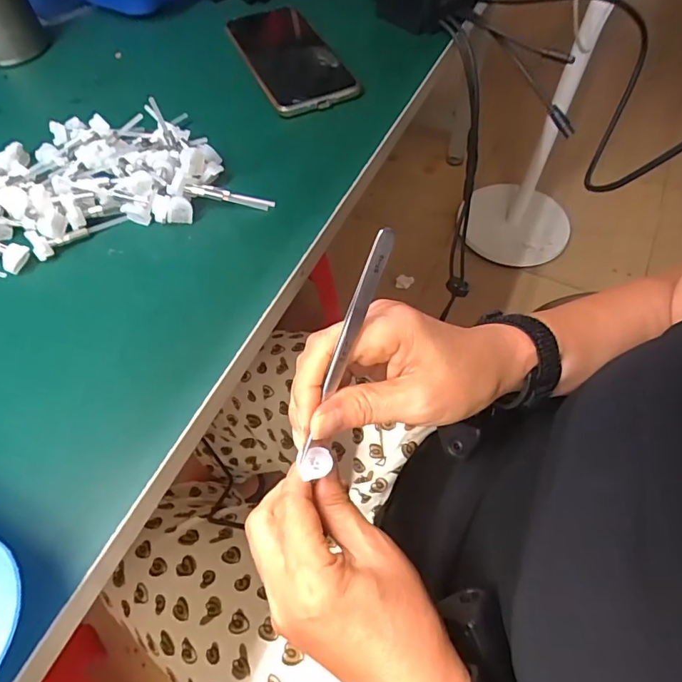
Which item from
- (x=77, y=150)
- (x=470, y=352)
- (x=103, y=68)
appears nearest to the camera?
(x=470, y=352)

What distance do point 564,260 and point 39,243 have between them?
3.876 feet

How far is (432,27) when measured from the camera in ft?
1.452

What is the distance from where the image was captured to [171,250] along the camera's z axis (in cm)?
32.3

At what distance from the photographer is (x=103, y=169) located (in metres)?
0.356

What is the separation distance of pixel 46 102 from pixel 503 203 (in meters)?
1.022

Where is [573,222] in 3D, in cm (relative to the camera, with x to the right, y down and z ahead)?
(62.1, -31.7, 125.1)

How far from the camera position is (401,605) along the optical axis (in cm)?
22.4

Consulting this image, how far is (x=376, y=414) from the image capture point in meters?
0.243

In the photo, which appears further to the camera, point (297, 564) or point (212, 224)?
point (212, 224)

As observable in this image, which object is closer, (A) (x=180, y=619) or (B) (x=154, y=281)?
(B) (x=154, y=281)

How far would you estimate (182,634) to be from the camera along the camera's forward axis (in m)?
0.406

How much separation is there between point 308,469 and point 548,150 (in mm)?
1220

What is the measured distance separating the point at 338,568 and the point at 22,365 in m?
0.223

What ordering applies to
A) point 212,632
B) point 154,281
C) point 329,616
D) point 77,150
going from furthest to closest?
1. point 212,632
2. point 77,150
3. point 154,281
4. point 329,616

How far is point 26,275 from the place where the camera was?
0.317 metres

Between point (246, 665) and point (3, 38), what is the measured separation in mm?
586

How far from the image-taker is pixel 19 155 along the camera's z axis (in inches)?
14.58

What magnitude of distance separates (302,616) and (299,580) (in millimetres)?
15

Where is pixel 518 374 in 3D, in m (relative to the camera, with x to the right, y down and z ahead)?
(0.104, 0.020, 0.276)

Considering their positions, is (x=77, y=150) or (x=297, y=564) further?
(x=77, y=150)

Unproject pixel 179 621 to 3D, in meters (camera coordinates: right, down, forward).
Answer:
(-0.138, 0.240, 0.411)

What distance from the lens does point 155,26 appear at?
18.67 inches
